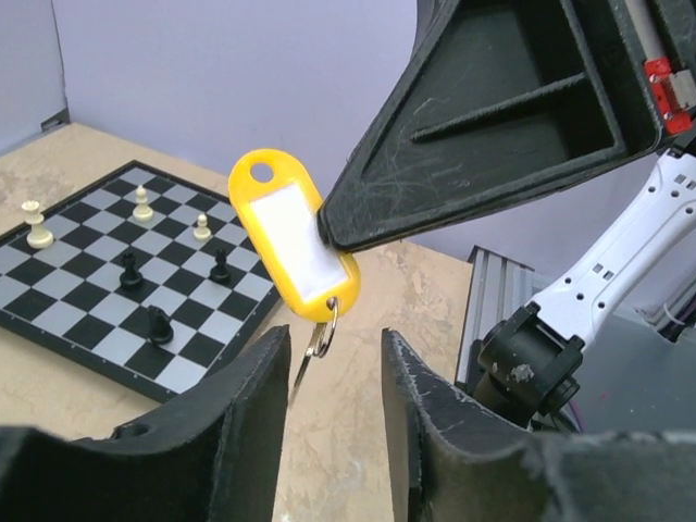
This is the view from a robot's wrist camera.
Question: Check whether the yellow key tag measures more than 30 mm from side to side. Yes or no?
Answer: No.

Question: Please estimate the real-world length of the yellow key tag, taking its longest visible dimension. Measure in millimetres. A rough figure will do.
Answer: 47 mm.

